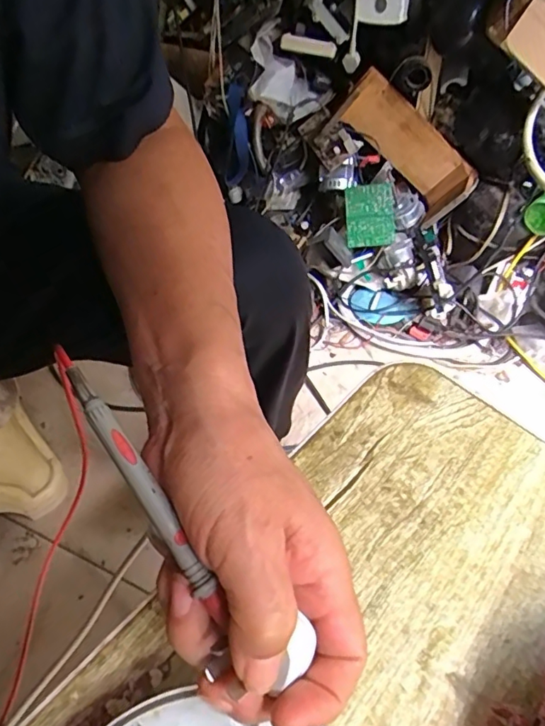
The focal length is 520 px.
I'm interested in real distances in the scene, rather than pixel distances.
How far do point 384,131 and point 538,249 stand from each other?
0.39 meters

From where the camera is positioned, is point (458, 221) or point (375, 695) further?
point (458, 221)

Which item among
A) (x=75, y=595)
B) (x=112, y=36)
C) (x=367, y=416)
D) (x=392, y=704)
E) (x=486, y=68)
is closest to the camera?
(x=392, y=704)

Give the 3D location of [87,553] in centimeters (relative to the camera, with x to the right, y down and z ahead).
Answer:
(-27.0, 27.8, 75.6)

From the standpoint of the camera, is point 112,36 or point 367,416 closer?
point 112,36

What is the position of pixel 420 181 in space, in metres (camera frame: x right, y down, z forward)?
(0.304, -0.373, 1.068)

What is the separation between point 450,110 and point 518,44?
21.6 cm

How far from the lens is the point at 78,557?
2.458ft

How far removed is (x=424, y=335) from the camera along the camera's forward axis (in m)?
1.04

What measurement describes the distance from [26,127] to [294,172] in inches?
34.69

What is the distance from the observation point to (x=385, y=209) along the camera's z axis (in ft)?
3.39

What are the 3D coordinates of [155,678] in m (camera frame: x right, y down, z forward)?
(-0.059, 0.158, 0.260)

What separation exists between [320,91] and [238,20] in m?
0.20

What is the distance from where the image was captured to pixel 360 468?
341 mm

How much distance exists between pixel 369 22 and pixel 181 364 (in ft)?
3.08

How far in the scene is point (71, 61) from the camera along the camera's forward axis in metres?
0.28

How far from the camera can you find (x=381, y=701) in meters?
0.26

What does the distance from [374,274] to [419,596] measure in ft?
2.80

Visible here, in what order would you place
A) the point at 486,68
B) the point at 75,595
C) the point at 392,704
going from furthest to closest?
the point at 486,68, the point at 75,595, the point at 392,704

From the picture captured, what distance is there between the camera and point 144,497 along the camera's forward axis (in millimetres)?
211

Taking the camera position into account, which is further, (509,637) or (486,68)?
(486,68)

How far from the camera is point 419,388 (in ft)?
1.26

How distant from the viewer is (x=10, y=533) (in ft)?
2.52
